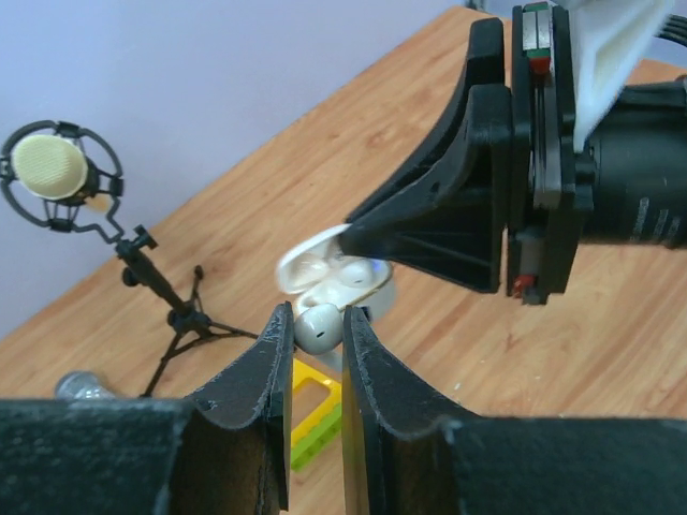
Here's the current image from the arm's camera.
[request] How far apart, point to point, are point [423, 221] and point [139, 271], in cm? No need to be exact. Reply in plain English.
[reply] The real-world distance between point [423, 221] and point [139, 271] is approximately 33 cm.
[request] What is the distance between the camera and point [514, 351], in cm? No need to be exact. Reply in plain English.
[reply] Point [514, 351] appears at a camera distance of 49 cm.
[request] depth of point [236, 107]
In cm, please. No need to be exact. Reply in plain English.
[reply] From the viewpoint of this photo, point [236, 107] is 70 cm away.
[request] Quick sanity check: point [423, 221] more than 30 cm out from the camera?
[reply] No.
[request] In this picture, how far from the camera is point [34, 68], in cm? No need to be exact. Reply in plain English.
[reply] The range from the camera to point [34, 68] is 50 cm.
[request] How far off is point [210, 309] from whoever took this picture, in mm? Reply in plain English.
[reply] Point [210, 309] is at a depth of 597 mm.
